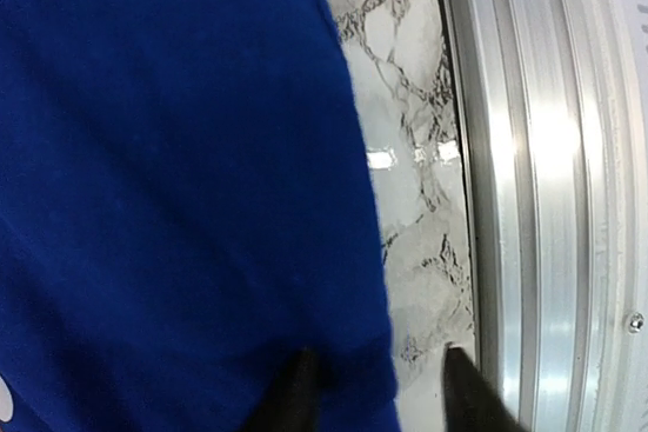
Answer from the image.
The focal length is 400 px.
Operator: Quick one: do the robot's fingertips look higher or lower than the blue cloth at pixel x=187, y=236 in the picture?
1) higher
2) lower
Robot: 2) lower
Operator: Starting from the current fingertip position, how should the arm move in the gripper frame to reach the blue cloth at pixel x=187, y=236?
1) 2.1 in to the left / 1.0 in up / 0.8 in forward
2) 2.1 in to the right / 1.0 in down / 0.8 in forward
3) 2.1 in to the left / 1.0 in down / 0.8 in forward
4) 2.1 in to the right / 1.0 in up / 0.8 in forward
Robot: 1) 2.1 in to the left / 1.0 in up / 0.8 in forward
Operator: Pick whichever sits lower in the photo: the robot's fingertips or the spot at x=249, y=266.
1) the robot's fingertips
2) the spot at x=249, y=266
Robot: 1) the robot's fingertips
